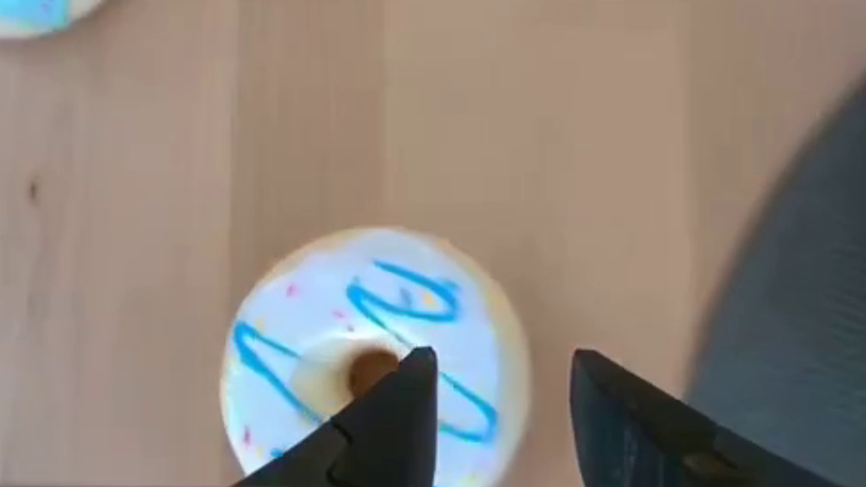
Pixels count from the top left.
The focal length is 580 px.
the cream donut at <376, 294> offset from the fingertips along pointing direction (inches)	1.3
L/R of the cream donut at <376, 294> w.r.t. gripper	left
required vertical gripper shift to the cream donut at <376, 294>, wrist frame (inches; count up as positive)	0.3
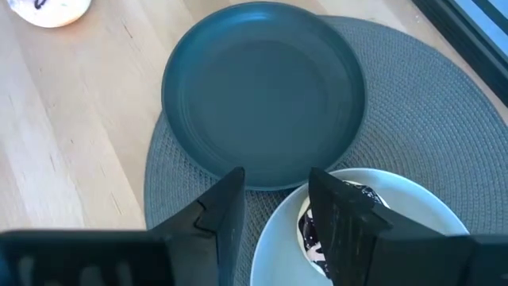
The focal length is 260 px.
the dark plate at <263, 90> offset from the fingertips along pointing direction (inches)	7.0
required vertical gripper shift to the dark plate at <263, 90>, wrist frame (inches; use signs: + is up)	0.5
